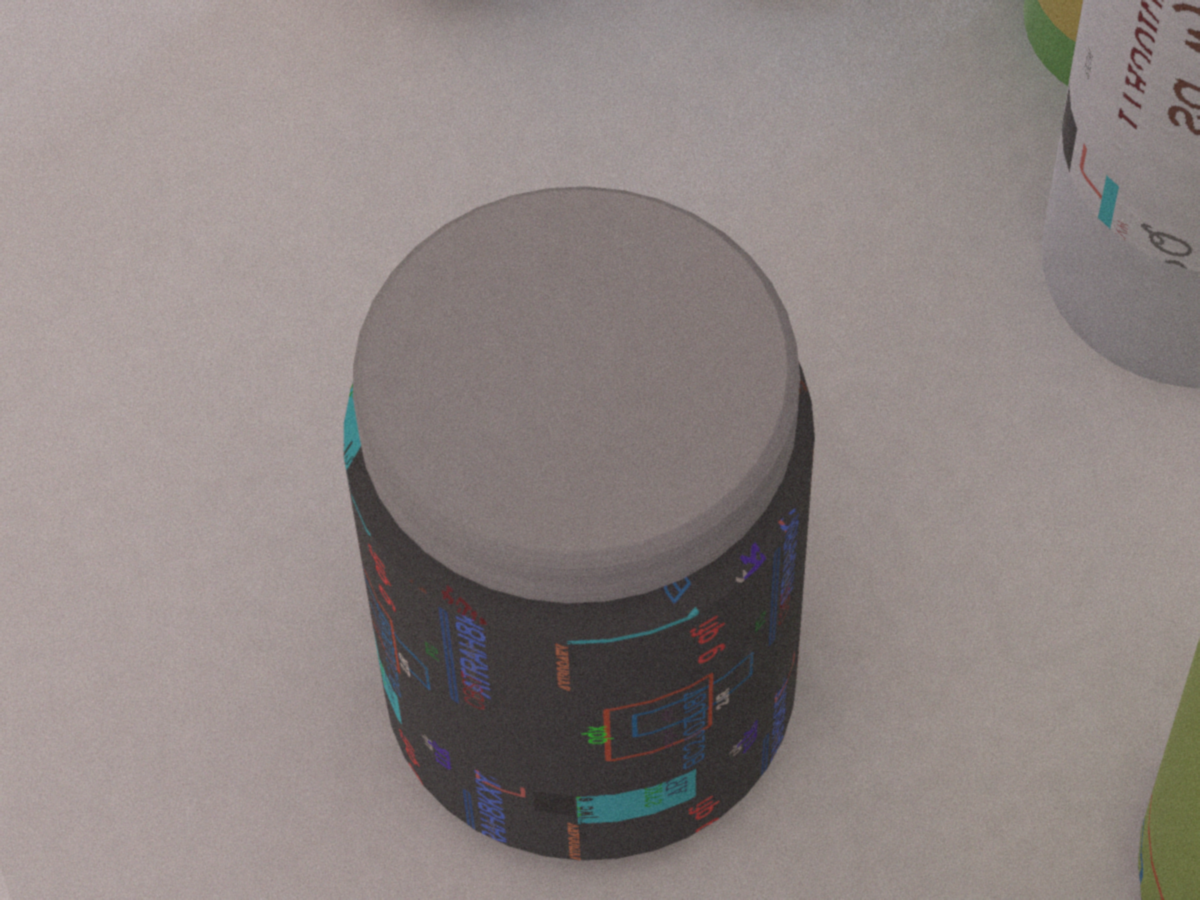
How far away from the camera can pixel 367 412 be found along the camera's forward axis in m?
0.51

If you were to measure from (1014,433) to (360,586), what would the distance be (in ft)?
0.42

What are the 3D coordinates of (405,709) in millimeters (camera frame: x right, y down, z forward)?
(-33, 45, 568)

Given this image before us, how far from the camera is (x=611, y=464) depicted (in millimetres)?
501

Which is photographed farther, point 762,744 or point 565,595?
point 762,744

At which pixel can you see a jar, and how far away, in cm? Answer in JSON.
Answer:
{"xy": [582, 518], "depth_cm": 49.7}

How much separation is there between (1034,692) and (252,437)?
15.6 centimetres

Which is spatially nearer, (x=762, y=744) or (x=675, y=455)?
(x=675, y=455)

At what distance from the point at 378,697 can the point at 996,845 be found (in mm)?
115

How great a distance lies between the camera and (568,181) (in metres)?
0.66

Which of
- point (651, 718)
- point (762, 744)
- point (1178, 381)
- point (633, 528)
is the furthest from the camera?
point (1178, 381)

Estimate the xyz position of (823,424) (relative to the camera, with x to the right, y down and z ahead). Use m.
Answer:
(0.043, -0.005, 0.634)

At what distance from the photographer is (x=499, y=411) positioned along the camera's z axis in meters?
0.51

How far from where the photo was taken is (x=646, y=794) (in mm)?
562

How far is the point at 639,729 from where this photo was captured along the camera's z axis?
53.9 centimetres

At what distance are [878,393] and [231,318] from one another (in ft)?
0.42

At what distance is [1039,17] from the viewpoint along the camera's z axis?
66.7 cm

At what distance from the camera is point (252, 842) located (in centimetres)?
59.3
